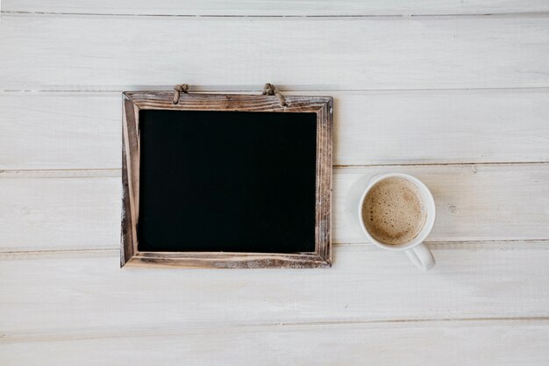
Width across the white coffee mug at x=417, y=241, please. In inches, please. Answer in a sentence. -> To fit around the white coffee mug at x=417, y=241, the fingers should spread 3.1 in.
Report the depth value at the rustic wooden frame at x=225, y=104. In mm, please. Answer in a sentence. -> The distance between the lens and the rustic wooden frame at x=225, y=104 is 738 mm.
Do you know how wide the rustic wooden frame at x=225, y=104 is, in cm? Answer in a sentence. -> Side to side, the width of the rustic wooden frame at x=225, y=104 is about 24.1 cm.
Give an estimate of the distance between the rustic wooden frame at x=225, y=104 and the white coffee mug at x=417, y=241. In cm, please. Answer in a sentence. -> As the crow flies, the rustic wooden frame at x=225, y=104 to the white coffee mug at x=417, y=241 is 26.6 cm.
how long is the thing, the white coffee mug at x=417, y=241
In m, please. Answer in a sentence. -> In the real world, the longest dimension of the white coffee mug at x=417, y=241 is about 0.115 m.
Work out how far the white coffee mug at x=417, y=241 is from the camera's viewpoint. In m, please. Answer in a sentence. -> Looking through the camera, the white coffee mug at x=417, y=241 is about 0.698 m away.
